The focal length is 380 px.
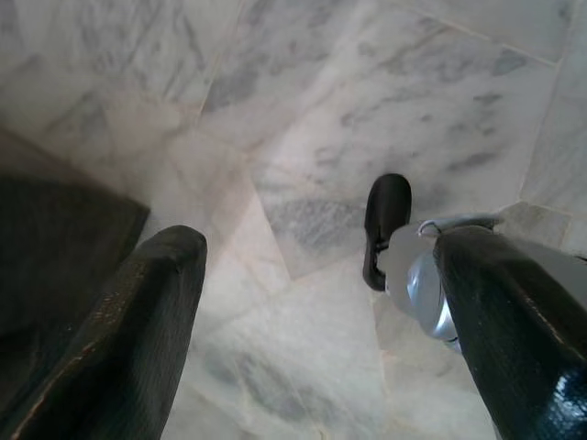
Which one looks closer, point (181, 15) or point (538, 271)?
point (538, 271)

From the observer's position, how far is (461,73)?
58.2 centimetres

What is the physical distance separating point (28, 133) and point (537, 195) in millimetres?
931

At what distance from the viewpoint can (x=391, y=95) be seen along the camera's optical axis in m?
0.598

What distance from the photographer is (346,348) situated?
65.7 cm

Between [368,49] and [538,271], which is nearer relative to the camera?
[538,271]

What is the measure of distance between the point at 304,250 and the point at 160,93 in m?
0.377

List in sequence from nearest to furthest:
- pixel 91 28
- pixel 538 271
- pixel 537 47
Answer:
pixel 538 271 → pixel 537 47 → pixel 91 28

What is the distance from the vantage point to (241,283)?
67.3 centimetres

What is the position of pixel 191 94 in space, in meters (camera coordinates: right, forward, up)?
(-0.179, 0.646, 0.220)

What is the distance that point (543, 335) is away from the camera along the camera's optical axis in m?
0.059

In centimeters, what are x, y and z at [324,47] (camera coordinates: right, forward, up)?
(5.0, 60.4, 28.5)

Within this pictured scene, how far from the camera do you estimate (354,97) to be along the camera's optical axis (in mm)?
607

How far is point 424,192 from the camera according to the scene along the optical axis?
1.998 feet

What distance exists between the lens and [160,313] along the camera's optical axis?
67 millimetres

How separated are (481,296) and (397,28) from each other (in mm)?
616

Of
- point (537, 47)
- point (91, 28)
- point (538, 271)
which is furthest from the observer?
point (91, 28)

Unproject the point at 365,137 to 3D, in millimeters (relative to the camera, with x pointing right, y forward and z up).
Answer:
(119, 612, 138)

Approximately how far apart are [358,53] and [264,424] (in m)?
0.684

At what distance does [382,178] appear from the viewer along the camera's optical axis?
0.611m

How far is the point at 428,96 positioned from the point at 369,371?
480 mm

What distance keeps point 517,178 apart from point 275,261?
1.391ft
